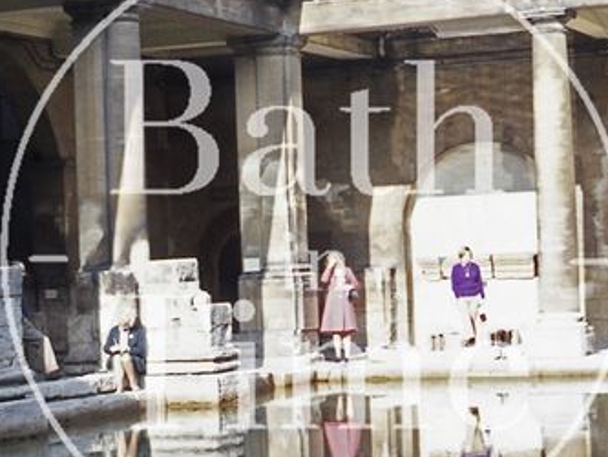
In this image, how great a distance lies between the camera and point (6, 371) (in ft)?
50.0

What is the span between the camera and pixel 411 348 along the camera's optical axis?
2646cm

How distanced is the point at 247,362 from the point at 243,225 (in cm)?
259

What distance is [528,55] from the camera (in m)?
27.1

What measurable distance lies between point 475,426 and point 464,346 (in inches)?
365

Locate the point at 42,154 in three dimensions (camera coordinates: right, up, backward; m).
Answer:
(-3.99, 1.13, -25.26)

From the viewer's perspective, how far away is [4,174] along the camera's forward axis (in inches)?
1012

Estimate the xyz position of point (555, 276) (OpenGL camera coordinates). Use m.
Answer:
(3.40, -0.65, -22.24)

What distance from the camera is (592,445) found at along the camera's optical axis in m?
13.3

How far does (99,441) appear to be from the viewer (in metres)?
14.9

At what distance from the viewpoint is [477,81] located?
1084 inches

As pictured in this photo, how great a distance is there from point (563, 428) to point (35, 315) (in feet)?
36.3

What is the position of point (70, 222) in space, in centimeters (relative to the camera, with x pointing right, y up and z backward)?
(-359, 10, -2534)

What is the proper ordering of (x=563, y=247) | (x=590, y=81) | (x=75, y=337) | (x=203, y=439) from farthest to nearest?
(x=590, y=81) → (x=563, y=247) → (x=75, y=337) → (x=203, y=439)

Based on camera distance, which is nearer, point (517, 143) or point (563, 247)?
point (563, 247)

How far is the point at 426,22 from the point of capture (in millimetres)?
23661

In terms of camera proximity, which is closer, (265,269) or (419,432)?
(419,432)

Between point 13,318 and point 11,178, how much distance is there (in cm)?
863

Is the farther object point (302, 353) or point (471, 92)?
point (471, 92)

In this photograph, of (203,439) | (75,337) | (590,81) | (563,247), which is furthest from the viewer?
(590,81)

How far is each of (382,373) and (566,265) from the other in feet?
9.87

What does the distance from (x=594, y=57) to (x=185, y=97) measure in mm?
6979

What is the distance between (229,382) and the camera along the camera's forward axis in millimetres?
18178
